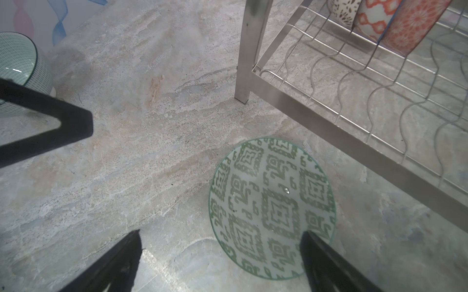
Should the hand be moved left or right to match up with the green-patterned bowl at (272, 209)?
[A] right
[B] left
A
How far should the end effector advance along its axis to be level with the green-patterned bowl at (272, 209)?
[A] 0.086 metres
[B] 0.153 metres
[C] 0.049 metres
[D] 0.272 metres
A
